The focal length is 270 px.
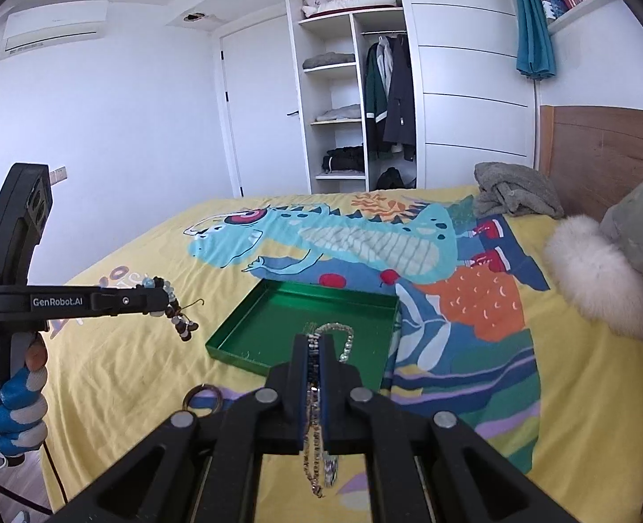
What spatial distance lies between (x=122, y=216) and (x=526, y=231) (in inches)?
89.88

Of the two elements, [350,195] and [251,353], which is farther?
[350,195]

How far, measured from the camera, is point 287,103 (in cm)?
207.9

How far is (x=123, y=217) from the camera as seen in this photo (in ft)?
5.288

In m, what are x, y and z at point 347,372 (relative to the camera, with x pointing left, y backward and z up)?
(-0.010, -0.093, -0.040)

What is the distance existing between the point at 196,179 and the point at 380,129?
5.550ft

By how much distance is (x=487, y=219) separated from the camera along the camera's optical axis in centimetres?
71.8

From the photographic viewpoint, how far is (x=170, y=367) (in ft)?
1.400

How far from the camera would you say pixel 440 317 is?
1.495 ft

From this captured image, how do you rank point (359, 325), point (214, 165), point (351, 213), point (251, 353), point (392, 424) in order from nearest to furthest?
point (392, 424) → point (251, 353) → point (359, 325) → point (351, 213) → point (214, 165)

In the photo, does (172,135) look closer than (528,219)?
No

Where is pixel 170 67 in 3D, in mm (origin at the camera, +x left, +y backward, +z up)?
(1292, -1653, 1708)

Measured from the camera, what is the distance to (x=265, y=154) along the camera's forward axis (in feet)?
7.890

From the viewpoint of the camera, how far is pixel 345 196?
1.233 metres

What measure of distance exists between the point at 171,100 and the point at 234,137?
78.4 cm

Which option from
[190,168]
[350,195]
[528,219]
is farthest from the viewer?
[190,168]

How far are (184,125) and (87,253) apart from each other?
4.510 ft

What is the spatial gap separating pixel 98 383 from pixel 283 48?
8.352ft

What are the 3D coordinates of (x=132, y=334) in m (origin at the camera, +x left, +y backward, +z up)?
(0.434, -0.499, -0.166)

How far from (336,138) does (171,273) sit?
1749mm

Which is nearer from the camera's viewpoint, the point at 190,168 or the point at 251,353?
the point at 251,353

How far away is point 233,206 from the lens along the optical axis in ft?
4.358

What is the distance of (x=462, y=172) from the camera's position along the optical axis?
1.368m
